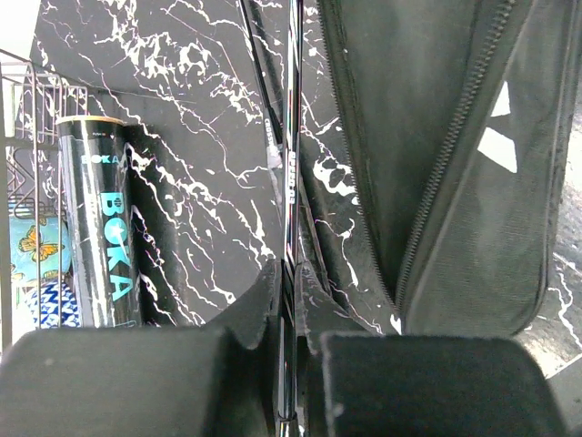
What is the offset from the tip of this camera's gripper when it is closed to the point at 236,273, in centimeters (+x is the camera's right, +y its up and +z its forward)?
(-5.0, -2.9, 18.4)

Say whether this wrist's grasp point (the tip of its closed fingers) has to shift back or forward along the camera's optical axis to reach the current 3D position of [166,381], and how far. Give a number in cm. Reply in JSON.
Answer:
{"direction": "back", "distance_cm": 11.0}

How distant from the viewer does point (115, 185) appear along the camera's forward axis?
0.38m

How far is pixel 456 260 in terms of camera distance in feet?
0.63

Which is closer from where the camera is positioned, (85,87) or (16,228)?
(16,228)

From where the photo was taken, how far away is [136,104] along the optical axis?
0.39 metres

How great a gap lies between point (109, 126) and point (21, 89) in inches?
12.26

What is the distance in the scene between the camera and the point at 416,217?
0.20 metres

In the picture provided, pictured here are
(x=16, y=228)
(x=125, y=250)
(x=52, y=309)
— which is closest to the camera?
(x=125, y=250)

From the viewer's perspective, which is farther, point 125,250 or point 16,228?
point 16,228

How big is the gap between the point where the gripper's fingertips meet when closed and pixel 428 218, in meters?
0.09

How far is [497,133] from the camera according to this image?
0.570 ft

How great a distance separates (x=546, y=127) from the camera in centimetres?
16.9

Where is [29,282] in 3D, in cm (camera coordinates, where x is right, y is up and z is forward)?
(-32.6, -7.5, 43.5)

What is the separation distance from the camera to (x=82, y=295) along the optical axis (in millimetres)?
376

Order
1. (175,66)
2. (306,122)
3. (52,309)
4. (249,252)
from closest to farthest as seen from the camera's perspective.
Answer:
(306,122) < (249,252) < (175,66) < (52,309)

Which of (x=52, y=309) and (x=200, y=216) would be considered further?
(x=52, y=309)

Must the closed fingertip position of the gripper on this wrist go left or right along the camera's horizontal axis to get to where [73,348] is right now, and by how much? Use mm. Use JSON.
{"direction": "left", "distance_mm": 18}

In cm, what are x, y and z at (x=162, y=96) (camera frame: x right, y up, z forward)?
(-13.6, 13.2, 36.9)

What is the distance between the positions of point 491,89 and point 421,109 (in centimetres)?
3.3

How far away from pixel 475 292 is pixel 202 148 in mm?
263

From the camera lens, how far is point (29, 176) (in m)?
0.56

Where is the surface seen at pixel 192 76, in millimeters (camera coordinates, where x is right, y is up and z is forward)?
(-97, 140, 341)

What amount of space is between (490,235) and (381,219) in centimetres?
5.7

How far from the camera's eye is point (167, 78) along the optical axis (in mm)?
361

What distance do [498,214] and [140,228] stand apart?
36.5 centimetres

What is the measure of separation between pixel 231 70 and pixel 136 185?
0.18 m
